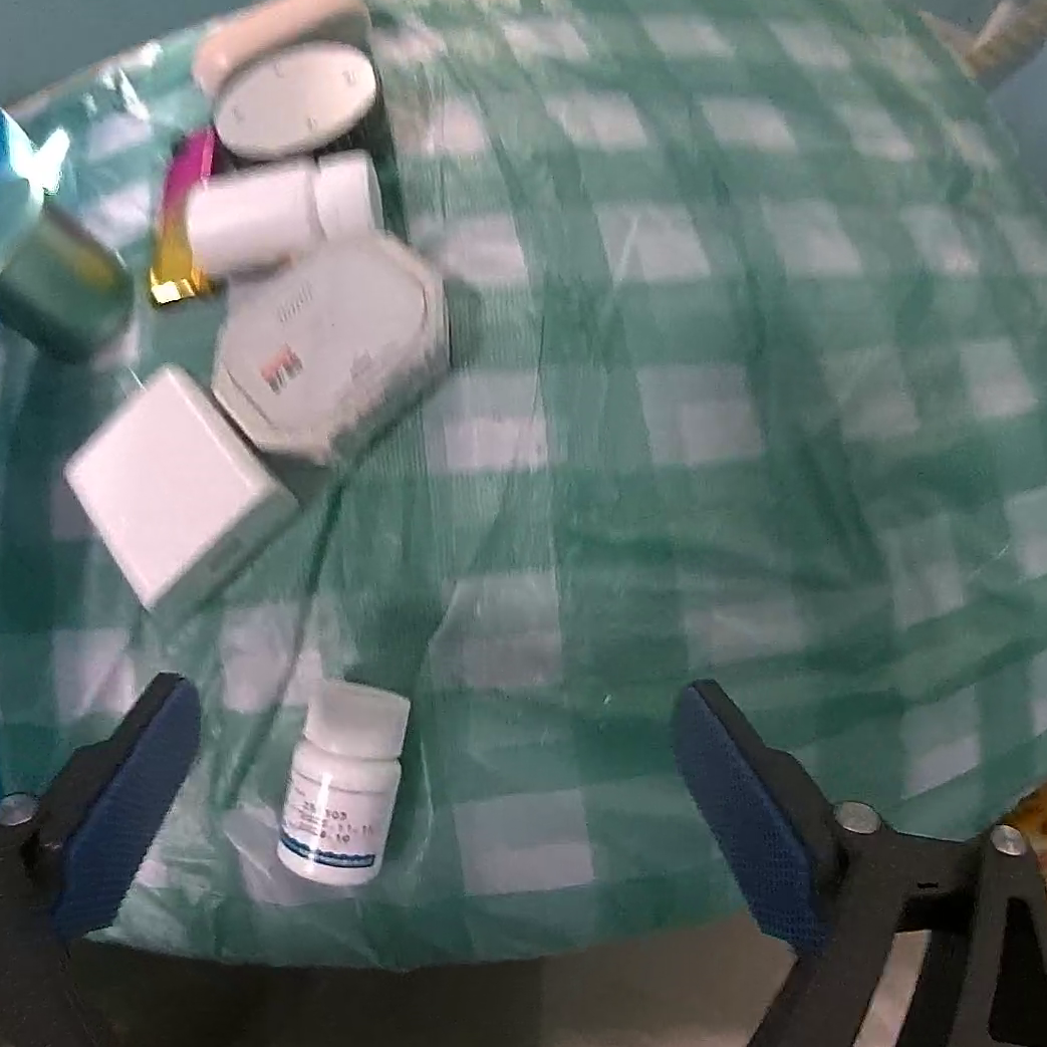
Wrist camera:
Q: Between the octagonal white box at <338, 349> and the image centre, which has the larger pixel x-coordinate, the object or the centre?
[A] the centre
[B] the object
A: A
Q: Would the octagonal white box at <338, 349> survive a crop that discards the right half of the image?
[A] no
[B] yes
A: B
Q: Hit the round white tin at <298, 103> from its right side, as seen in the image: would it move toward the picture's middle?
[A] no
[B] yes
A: A
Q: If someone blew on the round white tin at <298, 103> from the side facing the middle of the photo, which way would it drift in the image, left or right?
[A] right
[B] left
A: B
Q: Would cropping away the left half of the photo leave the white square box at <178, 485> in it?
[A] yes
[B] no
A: B
